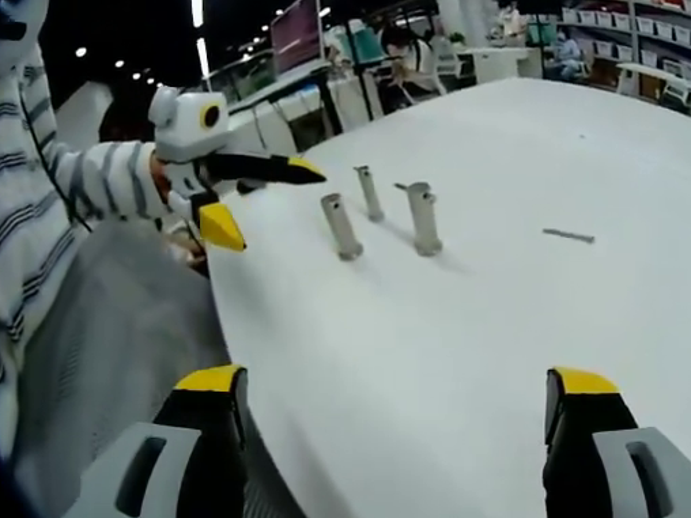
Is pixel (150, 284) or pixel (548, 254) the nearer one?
pixel (548, 254)
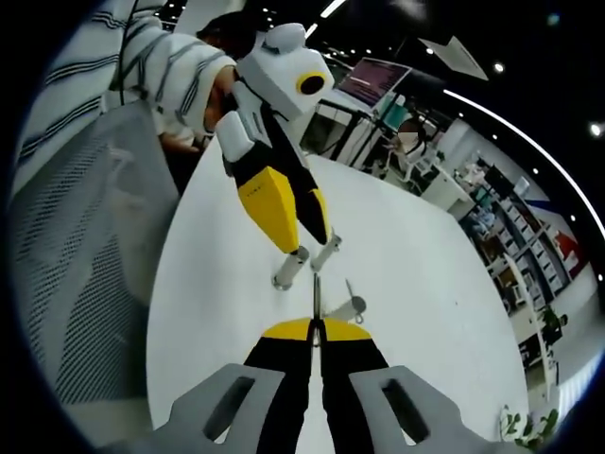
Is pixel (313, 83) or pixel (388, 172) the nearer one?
pixel (313, 83)
